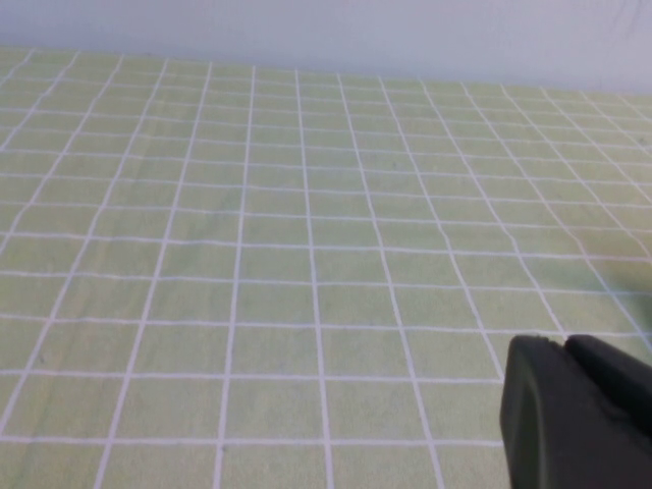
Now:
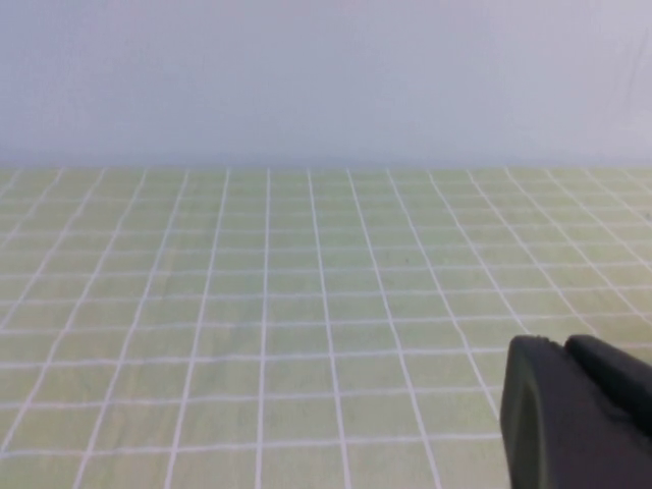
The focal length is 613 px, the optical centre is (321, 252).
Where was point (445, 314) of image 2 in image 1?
[430, 216]
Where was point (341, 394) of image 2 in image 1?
[319, 283]
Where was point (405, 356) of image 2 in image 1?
[387, 252]
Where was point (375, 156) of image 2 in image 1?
[368, 60]
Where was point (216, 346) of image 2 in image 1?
[190, 230]
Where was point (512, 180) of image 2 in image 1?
[507, 97]
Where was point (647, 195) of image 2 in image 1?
[642, 120]
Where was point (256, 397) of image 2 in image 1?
[230, 280]
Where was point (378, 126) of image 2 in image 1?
[373, 27]
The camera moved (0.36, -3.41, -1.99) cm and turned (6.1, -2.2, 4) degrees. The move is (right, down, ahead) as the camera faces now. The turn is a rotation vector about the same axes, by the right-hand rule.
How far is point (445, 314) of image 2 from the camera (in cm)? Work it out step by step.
Match in image 1: (430, 216)
Lens distortion: small
With the camera's turn undone = (430, 216) rotated by (-6.1, 2.2, -4) degrees = (454, 273)
Parallax in y = 273 - 314 = -41 px
Pixels from centre = 273 - 252 = 21 px
Depth = (focal length * move down - pixels from centre * move ahead) / parallax = (613 * (-3.41) - 21 * (-1.99)) / (-41) = (-2090.33 - (-41.79)) / (-41) = -2048.54 / (-41) = 50.0 cm
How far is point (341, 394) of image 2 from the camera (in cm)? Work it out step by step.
Match in image 1: (319, 283)
Lens distortion: small
With the camera's turn undone = (319, 283) rotated by (-6.1, 2.2, -4) degrees = (347, 348)
Parallax in y = 348 - 394 = -46 px
Pixels from centre = 348 - 252 = 96 px
Depth = (focal length * move down - pixels from centre * move ahead) / parallax = (613 * (-3.41) - 96 * (-1.99)) / (-46) = (-2090.33 - (-191.04)) / (-46) = -1899.29 / (-46) = 41.3 cm
